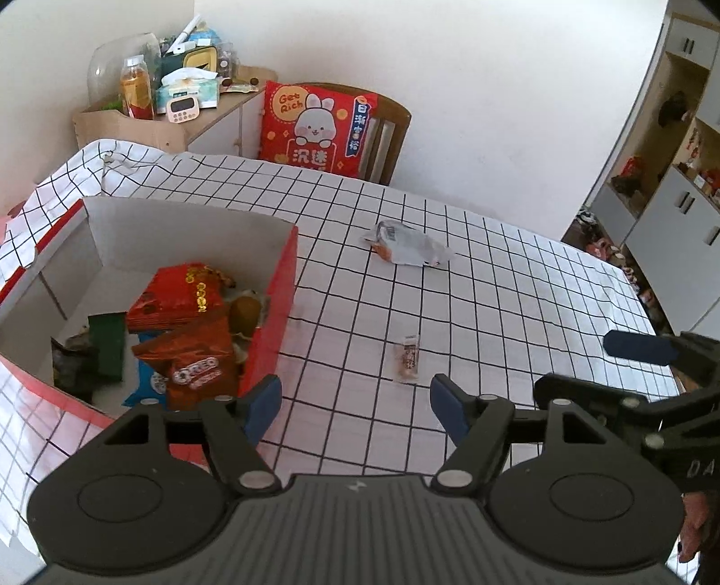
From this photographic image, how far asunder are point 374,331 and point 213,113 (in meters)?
0.682

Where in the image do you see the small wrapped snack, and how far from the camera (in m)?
[407,358], 0.354 m

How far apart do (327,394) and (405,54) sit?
3.523 feet

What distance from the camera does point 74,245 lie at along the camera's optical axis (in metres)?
0.292

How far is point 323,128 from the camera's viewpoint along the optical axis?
0.957 m

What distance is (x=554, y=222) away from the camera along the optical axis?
4.123 feet

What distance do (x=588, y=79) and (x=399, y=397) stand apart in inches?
49.81

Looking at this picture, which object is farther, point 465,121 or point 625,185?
point 625,185

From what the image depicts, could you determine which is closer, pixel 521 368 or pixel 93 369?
pixel 93 369

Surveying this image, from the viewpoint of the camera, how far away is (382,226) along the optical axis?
449 mm

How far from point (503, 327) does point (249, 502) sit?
1.401ft

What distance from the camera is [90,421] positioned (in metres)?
0.229

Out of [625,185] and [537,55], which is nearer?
[537,55]

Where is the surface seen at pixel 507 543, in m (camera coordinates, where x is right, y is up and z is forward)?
(0.024, -0.039, 0.039)

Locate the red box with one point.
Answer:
[274,333]

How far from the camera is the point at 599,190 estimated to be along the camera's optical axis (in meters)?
2.403

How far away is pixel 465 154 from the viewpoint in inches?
43.95

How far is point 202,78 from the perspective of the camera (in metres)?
0.639

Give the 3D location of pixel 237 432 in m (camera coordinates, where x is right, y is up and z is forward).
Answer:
(-0.031, -0.034, 0.078)
